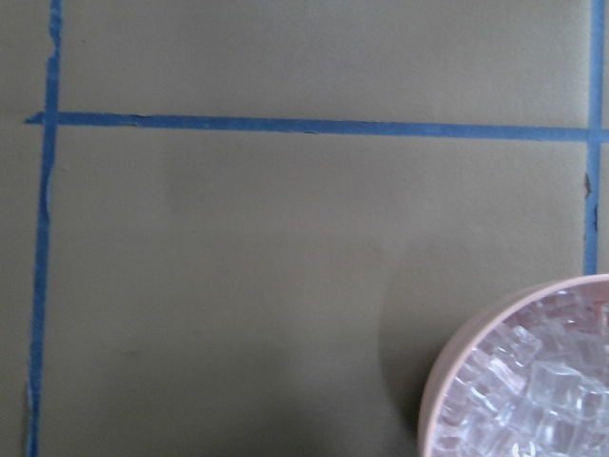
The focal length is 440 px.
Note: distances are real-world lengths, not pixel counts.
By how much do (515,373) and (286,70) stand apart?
0.256m

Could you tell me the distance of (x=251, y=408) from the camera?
0.324 m

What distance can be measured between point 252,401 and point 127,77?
256 mm

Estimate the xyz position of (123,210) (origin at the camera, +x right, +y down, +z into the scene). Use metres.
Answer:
(-0.134, -0.012, 0.324)

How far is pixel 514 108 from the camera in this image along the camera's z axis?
0.329m

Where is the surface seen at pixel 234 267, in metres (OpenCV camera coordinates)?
(-0.053, 0.030, 0.325)

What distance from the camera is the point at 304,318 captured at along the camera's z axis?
32.5 centimetres

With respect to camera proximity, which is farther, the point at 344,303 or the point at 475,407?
the point at 344,303

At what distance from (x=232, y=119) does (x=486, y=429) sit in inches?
10.44

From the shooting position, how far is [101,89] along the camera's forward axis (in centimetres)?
32.4

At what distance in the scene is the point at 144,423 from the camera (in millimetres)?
323

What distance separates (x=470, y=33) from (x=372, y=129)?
103mm

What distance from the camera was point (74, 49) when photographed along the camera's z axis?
0.325 metres

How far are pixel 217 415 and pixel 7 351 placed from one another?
0.529 feet

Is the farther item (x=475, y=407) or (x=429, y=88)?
(x=429, y=88)

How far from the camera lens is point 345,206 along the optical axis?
32.6 centimetres

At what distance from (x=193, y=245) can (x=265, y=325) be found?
3.11 inches

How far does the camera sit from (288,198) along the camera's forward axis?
0.326 m

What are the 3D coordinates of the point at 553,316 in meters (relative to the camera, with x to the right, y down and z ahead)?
(0.157, 0.057, 0.279)

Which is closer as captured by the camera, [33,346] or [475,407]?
[475,407]

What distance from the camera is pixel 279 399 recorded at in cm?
32.4
